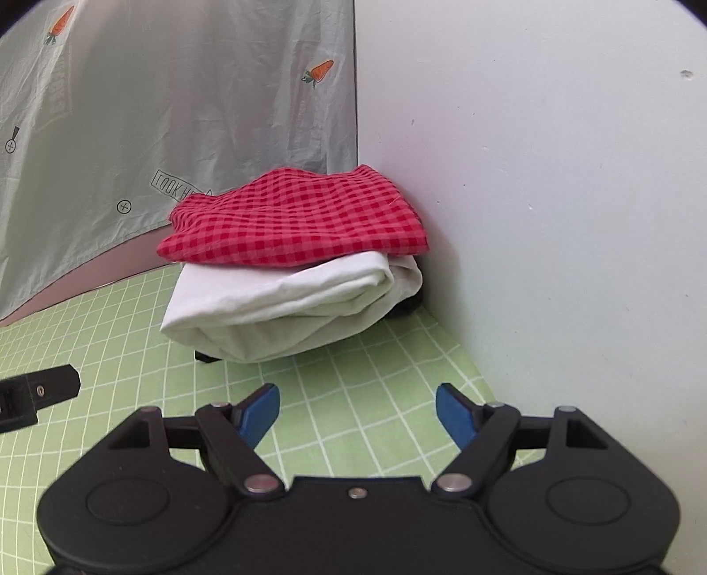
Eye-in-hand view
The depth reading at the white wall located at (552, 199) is 17.8 cm.
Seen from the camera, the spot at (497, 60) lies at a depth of 17.0 cm.
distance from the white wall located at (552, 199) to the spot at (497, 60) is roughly 11.0 cm
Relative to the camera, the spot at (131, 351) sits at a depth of 35.8 cm.
